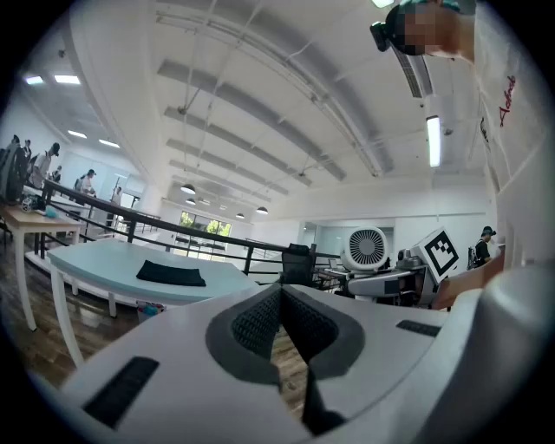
Does the point at x=239, y=186 appear closer to the camera than the point at x=323, y=162 in this picture? (Y/N) N
Where along the depth axis is the point at x=160, y=175, counting from the camera? Roughly 4.87 m
What's farther from the viewpoint: the point at x=393, y=143 or the point at x=192, y=151? The point at x=192, y=151
Tell me: the point at x=257, y=99 or the point at x=277, y=227, which is nearer the camera? The point at x=257, y=99
In three-dimensional space, how far apart are the point at x=239, y=186 and the point at x=192, y=151? Roughly 2.90 m
The point at x=323, y=162 to the point at x=393, y=143, how far? Roughly 1.94 m
